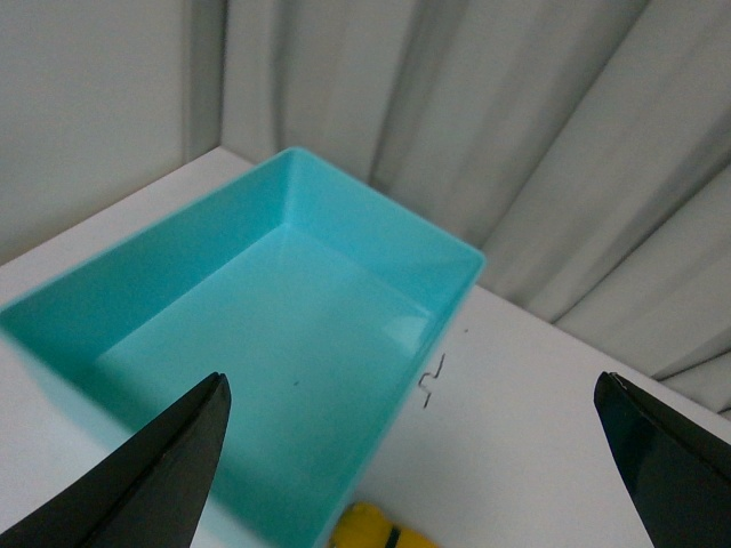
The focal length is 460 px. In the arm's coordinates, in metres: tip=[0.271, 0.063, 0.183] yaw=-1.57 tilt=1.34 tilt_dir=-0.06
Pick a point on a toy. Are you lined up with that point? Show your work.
Toy: at (377, 530)
Going straight down, the gripper lands: below the image
Offset right in the image ~ 0.080 m
Offset up in the image ~ 0.056 m
Image right, in the arm's axes = (cos(yaw), sin(yaw)) = (cos(-1.57), sin(-1.57)) = (0.001, -1.000)
Image up, in the arm's axes = (-sin(yaw), cos(yaw)) = (1.000, 0.001)
Move = offset right * image right + offset up * image up = 0.080 * (0.001, -1.000) + 0.056 * (1.000, 0.001) = (0.056, -0.080) m
Target = tip + move = (0.271, 0.063) + (0.056, -0.080) = (0.327, -0.017) m
Length of the move = sqrt(0.056**2 + (-0.080)**2) = 0.098 m
Lined up (within 0.02 m)? 0.098 >= 0.02, so no
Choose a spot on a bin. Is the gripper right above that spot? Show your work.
Bin: at (454, 259)
Going straight down, the gripper lands: below the image
Offset right in the image ~ 0.138 m
Offset up in the image ~ 0.291 m
Image right, in the arm's axes = (cos(yaw), sin(yaw)) = (cos(-1.57), sin(-1.57)) = (0.001, -1.000)
Image up, in the arm's axes = (-sin(yaw), cos(yaw)) = (1.000, 0.001)
Move = offset right * image right + offset up * image up = 0.138 * (0.001, -1.000) + 0.291 * (1.000, 0.001) = (0.291, -0.138) m
Target = tip + move = (0.271, 0.063) + (0.291, -0.138) = (0.562, -0.075) m
Length of the move = sqrt(0.291**2 + (-0.138)**2) = 0.322 m
Lined up (within 0.02 m)? 0.322 >= 0.02, so no
